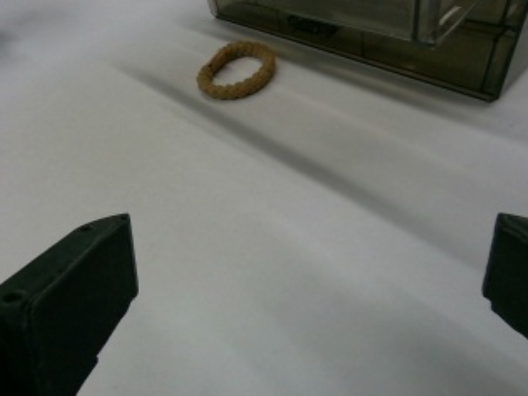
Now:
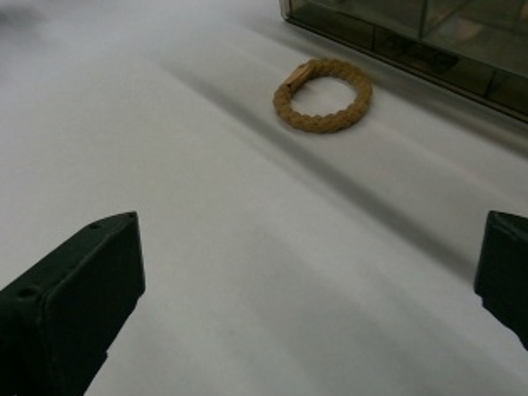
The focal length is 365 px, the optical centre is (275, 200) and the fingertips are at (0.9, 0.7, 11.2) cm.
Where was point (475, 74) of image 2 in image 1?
[351, 38]
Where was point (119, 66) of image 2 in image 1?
[78, 68]
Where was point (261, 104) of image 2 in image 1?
[189, 83]
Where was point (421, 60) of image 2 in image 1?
[314, 33]
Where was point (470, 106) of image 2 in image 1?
[352, 64]
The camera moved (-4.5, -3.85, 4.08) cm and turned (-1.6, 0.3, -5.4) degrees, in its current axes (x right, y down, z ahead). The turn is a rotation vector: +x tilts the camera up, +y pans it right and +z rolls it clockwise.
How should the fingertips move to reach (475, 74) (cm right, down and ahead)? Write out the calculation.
Match in image 1: (351, 38)
Lens distortion: small
With the camera's turn undone = (351, 38) rotated by (1.6, -0.3, 5.4) degrees = (366, 34)
Disparity in x = 366 − 475 = -109 px
Pixels from centre = 366 − 275 = 91 px
Depth = (focal length × move right − pixels from centre × move ahead) ÷ disparity = (365 × (-4.5) − 91 × 4.08) ÷ (-109) = (-1642.5 − 371.28) ÷ (-109) = -2013.78 ÷ (-109) = 18.5 cm
Right of the camera = (x − centre x) × depth ÷ focal length = (475 − 275) × 18.5 ÷ 365 = 10.1 cm
Down from the camera = (y − centre y) × depth ÷ focal length = (74 − 200) × 18.5 ÷ 365 = -6.4 cm
Offset = (right, down, depth) − fingertips = (10.1, -6.4, 18.5) − (0.9, 0.7, 11.2) = (9.2, -7.1, 7.3) cm
Between the fingers? no
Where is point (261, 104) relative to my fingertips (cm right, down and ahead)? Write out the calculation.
Match in image 1: (189, 83)
Lens distortion: small
With the camera's turn undone = (189, 83) rotated by (1.6, -0.3, 5.4) degrees = (198, 64)
Disparity in x = 198 − 261 = -63 px
Pixels from centre = 198 − 275 = -77 px
Depth = (focal length × move right − pixels from centre × move ahead) ÷ disparity = (365 × (-4.5) − (-77) × 4.08) ÷ (-63) = (-1642.5 − (-314.16)) ÷ (-63) = -1328.34 ÷ (-63) = 21.1 cm
Right of the camera = (x − centre x) × depth ÷ focal length = (261 − 275) × 21.1 ÷ 365 = -0.8 cm
Down from the camera = (y − centre y) × depth ÷ focal length = (104 − 200) × 21.1 ÷ 365 = -5.5 cm
Offset = (right, down, depth) − fingertips = (-0.8, -5.5, 21.1) − (0.9, 0.7, 11.2) = (-1.7, -6.2, 9.9) cm
Between the fingers? no
